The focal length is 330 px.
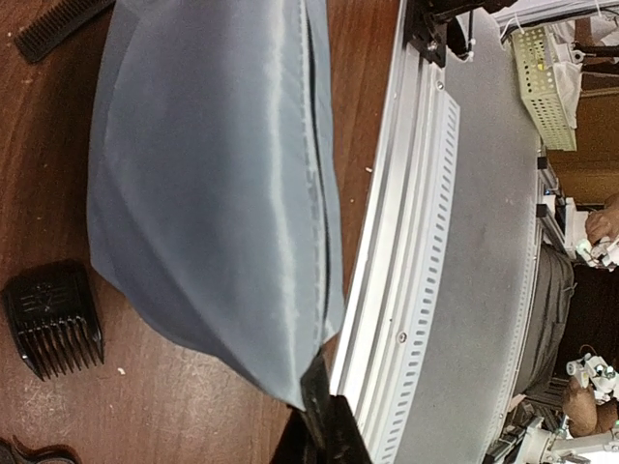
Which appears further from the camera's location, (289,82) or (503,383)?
(503,383)

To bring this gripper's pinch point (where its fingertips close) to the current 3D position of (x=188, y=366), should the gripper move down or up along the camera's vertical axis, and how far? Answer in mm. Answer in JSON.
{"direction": "down", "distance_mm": 22}

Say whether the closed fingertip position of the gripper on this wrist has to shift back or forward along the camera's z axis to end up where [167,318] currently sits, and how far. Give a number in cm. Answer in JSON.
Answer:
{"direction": "back", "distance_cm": 2.1}

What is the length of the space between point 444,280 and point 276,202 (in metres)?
0.32

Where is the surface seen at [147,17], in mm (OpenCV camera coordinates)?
(-56, -74, 80)

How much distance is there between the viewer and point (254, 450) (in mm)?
202

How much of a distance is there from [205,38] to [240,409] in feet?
0.69

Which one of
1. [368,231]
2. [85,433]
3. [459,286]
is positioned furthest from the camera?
[459,286]

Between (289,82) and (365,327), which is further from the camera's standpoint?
(365,327)

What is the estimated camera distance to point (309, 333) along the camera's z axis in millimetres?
60

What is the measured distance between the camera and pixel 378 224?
27.1 centimetres

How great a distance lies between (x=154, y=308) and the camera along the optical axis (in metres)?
0.07

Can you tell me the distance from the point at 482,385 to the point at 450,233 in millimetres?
286

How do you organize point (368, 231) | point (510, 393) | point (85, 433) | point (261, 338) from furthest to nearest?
point (510, 393) > point (368, 231) > point (85, 433) > point (261, 338)

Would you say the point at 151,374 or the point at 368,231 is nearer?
the point at 151,374

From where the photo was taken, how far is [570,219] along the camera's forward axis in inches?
29.24

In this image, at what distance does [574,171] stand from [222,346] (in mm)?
2817

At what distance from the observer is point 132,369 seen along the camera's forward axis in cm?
15.3

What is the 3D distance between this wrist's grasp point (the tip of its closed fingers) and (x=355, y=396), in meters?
0.19

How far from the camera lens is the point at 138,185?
71mm

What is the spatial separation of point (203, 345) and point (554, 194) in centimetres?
87.7

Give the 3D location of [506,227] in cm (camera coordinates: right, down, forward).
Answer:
(29.9, -2.2, 46.0)

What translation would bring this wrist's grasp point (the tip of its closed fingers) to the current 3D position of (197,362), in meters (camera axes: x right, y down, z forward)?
(-0.074, 0.020, 0.085)

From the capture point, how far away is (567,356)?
2.314 feet

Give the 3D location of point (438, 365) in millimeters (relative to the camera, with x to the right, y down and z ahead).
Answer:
(140, 145, 345)

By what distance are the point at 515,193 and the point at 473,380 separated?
319 mm

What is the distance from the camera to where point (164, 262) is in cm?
6.6
